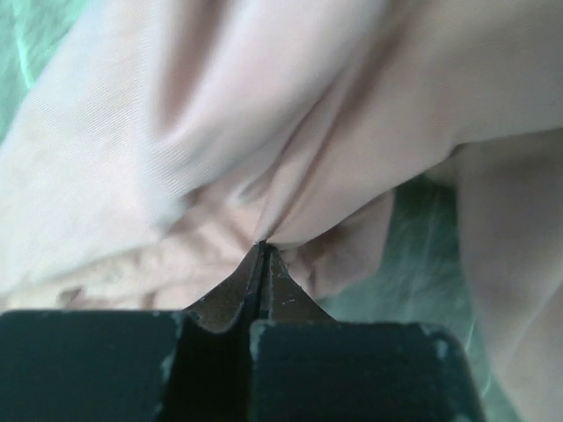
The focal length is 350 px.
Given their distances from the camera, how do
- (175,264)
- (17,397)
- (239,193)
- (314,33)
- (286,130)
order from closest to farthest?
(17,397), (314,33), (286,130), (239,193), (175,264)

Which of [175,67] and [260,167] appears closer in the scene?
[175,67]

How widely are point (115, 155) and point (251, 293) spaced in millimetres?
91

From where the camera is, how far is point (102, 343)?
32 mm

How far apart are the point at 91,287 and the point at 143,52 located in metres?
0.131

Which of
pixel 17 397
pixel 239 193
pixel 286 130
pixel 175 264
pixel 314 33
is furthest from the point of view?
pixel 175 264

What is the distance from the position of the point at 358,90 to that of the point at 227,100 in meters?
0.047

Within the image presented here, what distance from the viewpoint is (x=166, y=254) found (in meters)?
0.175

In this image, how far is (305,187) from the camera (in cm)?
13.7

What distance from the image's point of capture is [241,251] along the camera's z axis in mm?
169

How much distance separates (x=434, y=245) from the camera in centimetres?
16.0

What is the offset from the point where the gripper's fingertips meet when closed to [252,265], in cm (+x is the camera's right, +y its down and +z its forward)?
(-0.3, 0.0, -3.1)

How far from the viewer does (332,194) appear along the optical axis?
134 millimetres

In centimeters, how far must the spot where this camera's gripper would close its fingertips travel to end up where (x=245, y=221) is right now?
2.4

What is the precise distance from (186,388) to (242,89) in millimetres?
95

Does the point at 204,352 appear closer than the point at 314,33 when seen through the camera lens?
Yes

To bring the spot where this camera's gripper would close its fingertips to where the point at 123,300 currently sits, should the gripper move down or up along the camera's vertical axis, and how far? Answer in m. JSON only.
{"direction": "down", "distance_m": 0.031}

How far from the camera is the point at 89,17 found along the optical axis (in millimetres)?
125

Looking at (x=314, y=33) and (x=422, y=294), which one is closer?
(x=314, y=33)

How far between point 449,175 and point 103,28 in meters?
0.146

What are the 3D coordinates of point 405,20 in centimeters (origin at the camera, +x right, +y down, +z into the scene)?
(4.3, -6.5, 11.6)

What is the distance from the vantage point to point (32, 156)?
154 millimetres

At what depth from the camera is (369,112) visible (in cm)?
12.5

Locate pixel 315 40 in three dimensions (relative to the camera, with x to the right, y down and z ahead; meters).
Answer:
(0.011, -0.052, 0.104)

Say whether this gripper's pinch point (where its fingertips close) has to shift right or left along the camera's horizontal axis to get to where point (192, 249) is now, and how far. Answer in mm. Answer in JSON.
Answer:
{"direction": "left", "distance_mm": 38}

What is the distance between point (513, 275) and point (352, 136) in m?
0.085

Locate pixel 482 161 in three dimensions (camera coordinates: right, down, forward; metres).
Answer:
(0.080, -0.021, 0.136)
